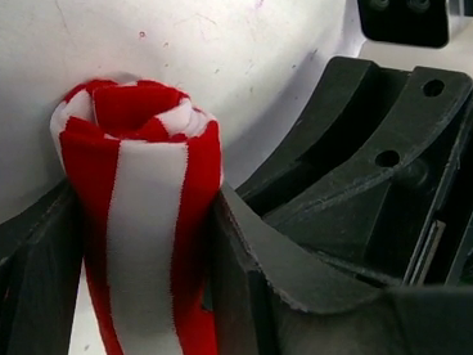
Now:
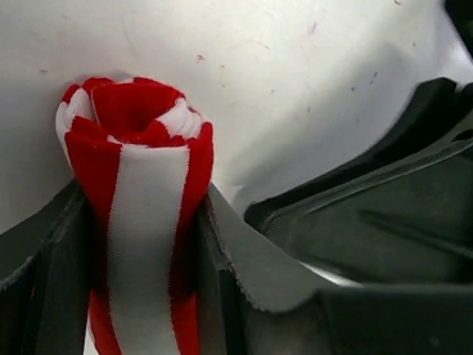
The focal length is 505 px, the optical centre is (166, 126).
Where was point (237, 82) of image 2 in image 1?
[181, 61]
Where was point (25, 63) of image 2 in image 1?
out of view
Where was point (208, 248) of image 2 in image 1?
on the gripper
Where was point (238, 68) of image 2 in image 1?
[183, 46]
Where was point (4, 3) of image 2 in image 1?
out of view
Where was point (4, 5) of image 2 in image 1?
out of view
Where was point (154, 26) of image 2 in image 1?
out of view
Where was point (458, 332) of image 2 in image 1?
on the gripper
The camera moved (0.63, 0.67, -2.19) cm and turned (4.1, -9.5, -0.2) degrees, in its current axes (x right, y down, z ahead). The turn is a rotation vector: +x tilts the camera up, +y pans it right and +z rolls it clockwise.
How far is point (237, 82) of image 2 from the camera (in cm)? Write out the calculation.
Match in image 1: (181, 61)
Lens distortion: small
Corrected for the turn = (181, 61) rotated by (-4.1, 9.5, 0.2) degrees = (266, 97)
Disparity in x = 266 - 237 = 29 px
Pixels from centre = 266 - 166 = 100 px
Depth = (focal length * move right - pixels from centre * move ahead) / disparity = (505 * 0.63 - 100 * (-2.19)) / 29 = (318.15 - (-219)) / 29 = 537.15 / 29 = 18.5 cm
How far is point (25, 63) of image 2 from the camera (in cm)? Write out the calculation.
Match in image 1: out of view, so can't triangulate
Depth by eye ≈ 13.3 cm
